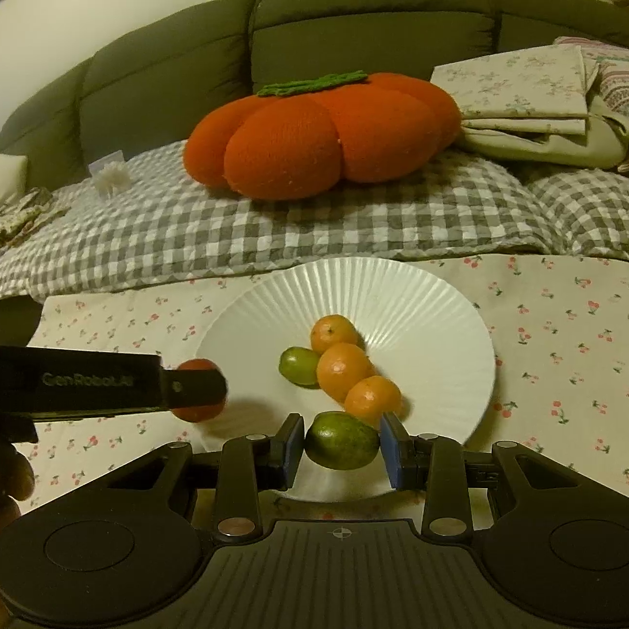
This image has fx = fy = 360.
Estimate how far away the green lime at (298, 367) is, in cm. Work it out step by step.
True size ≈ 2.7 cm
Endpoints: (297, 384), (300, 347)
Apparent size = √((300 − 297)² + (384 − 347)²) = 37 px
Depth = focal length × true size / apparent size = 360 × 2.7 / 37 = 26.3 cm
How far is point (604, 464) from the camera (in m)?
0.188
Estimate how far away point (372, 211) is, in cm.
36.6
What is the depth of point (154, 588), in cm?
3.8
